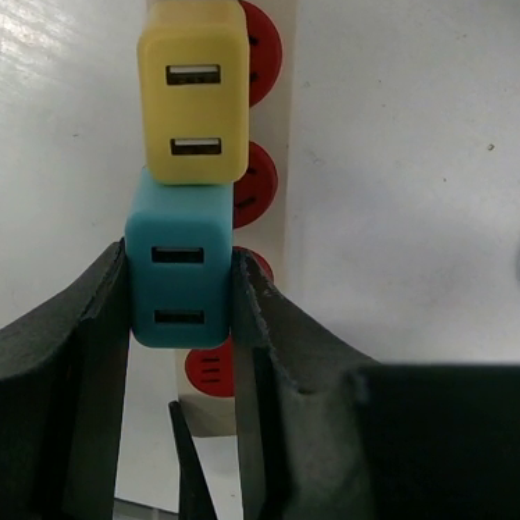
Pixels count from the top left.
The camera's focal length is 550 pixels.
If an object sitting exactly at the photo's centre swapped places with the teal two-port plug seen at (178,278), which way would the teal two-port plug seen at (178,278) move, right or left?
[A] left
[B] right
Answer:
[B] right
Suppose two copies of the teal two-port plug seen at (178,278) slid sideways at the same speed in opposite directions. Which way, left or right, is the one that exits the photo first going?
[A] right
[B] left
Answer:
[B] left
